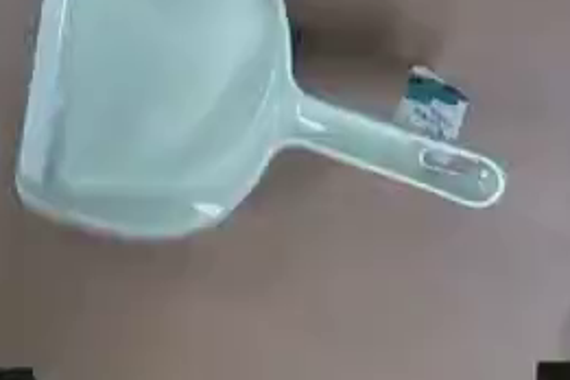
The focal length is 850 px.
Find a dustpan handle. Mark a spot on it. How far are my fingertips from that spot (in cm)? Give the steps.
Where the fingertips would meet: at (295, 369), depth ≈ 15.6 cm
Dustpan handle: at (350, 136), depth ≈ 53.2 cm
Ahead = object depth − fingertip depth = 53.2 − 15.6 = 37.6 cm
Right of the fingertips ≈ 1.4 cm
Down from the fingertips ≈ -1.5 cm
Total distance = √(ahead² + right² + down²) = √(37.6² + 1.4² + (-1.5)²) = 37.7 cm
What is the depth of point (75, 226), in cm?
56.5
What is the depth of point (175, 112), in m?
0.54
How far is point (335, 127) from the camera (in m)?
0.53
